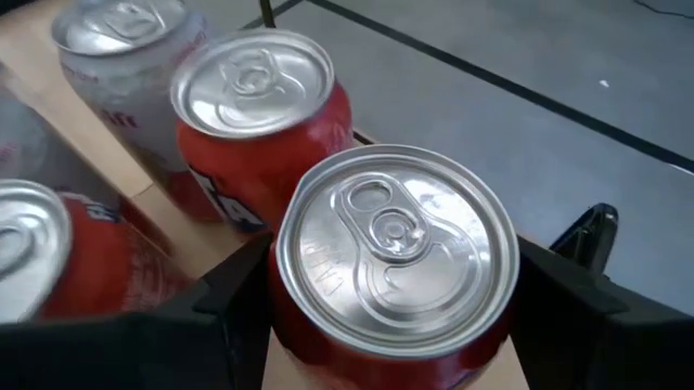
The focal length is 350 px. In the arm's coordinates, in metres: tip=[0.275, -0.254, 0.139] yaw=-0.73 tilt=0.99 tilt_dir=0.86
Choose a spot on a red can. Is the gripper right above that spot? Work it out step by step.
Red can: pixel (393, 260)
Spot straight below the gripper: (380, 254)
Offset right in the image ≈ 0.001 m
Offset up in the image ≈ -0.016 m
Image right, in the arm's axes = (cos(yaw), sin(yaw)) = (cos(-0.73), sin(-0.73)) = (0.745, -0.667)
Image up, in the arm's axes = (-sin(yaw), cos(yaw)) = (0.667, 0.745)
Move = offset right · image right + offset up · image up = 0.001 · (0.745, -0.667) + (-0.016) · (0.667, 0.745) = (-0.010, -0.013) m
Goal = tip + move = (0.275, -0.254) + (-0.010, -0.013) = (0.265, -0.267) m
Length of the move = √((-0.010)² + (-0.013)²) = 0.016 m
Lined up (within 0.02 m)? 0.016 < 0.02, so yes
